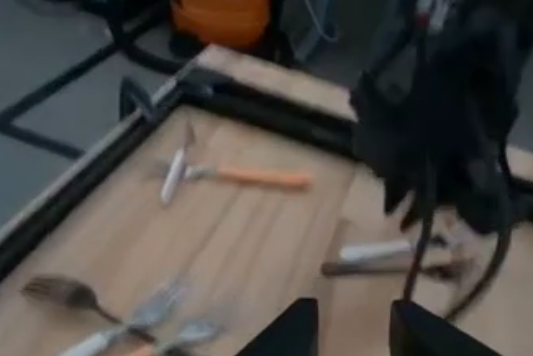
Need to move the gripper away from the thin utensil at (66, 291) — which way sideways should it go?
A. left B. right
B.
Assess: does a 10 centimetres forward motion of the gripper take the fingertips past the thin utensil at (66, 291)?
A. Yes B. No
B.
